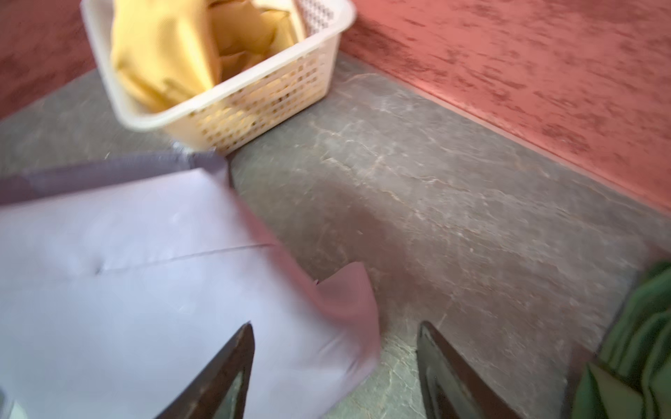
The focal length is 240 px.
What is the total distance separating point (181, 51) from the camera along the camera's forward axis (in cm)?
22.2

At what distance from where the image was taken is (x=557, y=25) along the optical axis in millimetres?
223

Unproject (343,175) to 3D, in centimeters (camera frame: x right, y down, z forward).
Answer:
(1.5, -3.5, 29.4)

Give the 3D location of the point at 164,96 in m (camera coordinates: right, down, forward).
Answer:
(-0.186, -0.112, 0.261)

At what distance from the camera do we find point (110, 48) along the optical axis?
0.281m

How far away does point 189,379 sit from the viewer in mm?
141

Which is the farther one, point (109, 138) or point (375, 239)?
point (109, 138)

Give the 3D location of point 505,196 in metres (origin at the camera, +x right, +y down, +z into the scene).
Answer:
(0.194, -0.009, 0.262)

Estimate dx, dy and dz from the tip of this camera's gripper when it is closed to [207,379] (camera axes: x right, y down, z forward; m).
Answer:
(-0.035, -0.005, -0.029)

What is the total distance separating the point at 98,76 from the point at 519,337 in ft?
2.395

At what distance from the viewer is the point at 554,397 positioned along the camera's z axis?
0.602 ft

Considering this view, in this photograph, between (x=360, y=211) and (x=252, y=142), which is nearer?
(x=360, y=211)

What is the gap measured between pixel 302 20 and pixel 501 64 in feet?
0.838

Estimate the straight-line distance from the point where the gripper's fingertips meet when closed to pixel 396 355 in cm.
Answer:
14.2

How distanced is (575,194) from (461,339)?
20.0 centimetres

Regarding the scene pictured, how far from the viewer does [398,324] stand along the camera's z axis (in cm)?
21.5

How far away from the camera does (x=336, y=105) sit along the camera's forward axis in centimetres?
35.1

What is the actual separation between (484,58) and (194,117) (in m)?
0.336

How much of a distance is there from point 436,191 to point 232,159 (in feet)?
0.869

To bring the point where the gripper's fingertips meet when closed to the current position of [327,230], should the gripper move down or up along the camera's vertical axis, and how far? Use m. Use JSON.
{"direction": "up", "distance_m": 0.024}

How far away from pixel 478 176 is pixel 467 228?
0.067m

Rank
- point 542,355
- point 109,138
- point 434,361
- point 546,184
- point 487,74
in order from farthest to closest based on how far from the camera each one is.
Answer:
point 109,138 → point 487,74 → point 546,184 → point 542,355 → point 434,361

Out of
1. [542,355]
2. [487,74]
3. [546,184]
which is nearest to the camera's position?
[542,355]

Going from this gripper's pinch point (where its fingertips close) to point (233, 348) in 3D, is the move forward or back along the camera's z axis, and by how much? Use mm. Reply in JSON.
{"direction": "back", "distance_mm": 17}

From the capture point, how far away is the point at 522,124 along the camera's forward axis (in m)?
0.302

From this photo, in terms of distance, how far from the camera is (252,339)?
0.091 m

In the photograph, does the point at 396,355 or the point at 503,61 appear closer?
the point at 396,355
